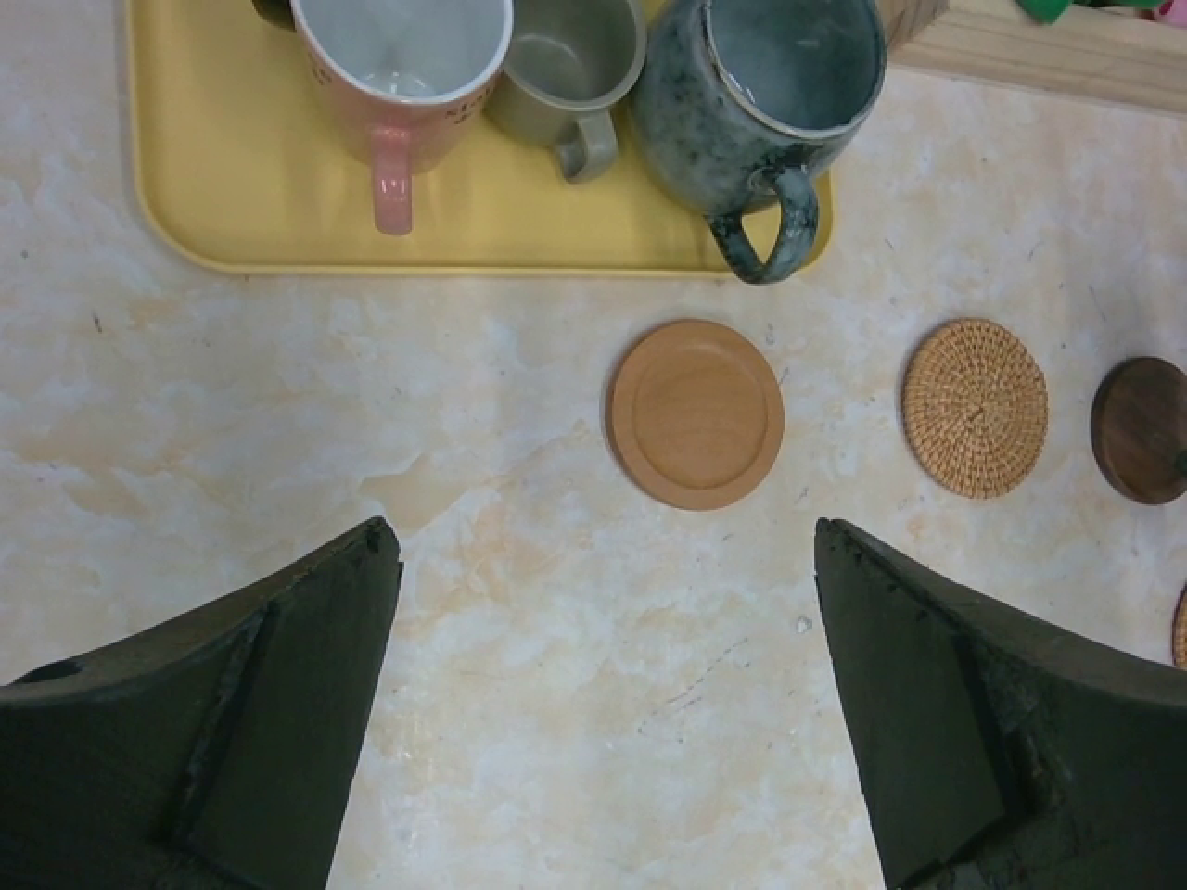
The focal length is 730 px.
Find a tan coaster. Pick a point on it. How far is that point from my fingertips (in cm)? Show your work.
Where the fingertips would meet: pixel (607, 539), depth: about 14.9 cm
Tan coaster: pixel (974, 388), depth: about 39.4 cm
Forward = object depth - fingertip depth = 39.4 - 14.9 = 24.5 cm
Right of the fingertips: about 20.2 cm
Down from the fingertips: about -5.1 cm
Straight-line distance = sqrt(forward^2 + right^2 + down^2) = sqrt(24.5^2 + 20.2^2 + (-5.1)^2) = 32.2 cm
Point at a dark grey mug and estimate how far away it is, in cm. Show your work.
Pixel: (755, 149)
Opposite edges: (638, 141), (848, 141)
Span in the image = 848 - 638 = 210 px
Actual span: about 8.6 cm
Depth = focal length * actual span / span in the image = 730 * 8.6 / 210 = 29.9 cm
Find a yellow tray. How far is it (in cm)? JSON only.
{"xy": [249, 184], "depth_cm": 29.0}
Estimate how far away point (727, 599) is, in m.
0.350
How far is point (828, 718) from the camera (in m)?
0.365
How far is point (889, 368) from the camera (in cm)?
38.4
